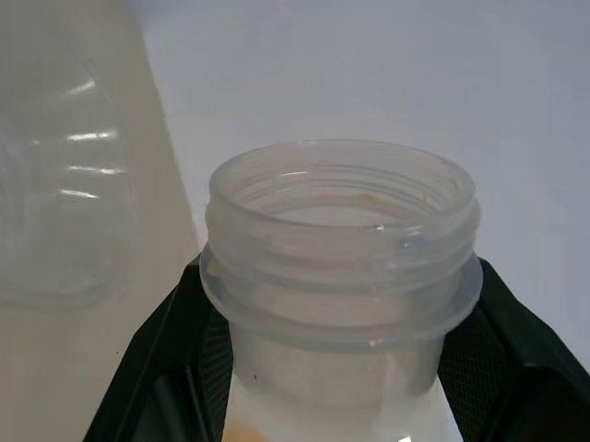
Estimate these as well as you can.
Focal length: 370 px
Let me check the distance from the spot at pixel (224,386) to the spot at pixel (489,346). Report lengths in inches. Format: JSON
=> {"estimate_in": 2.0}
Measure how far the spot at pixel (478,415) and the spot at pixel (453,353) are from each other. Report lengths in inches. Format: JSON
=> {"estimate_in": 0.5}
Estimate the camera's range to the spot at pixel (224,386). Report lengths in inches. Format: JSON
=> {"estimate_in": 2.9}
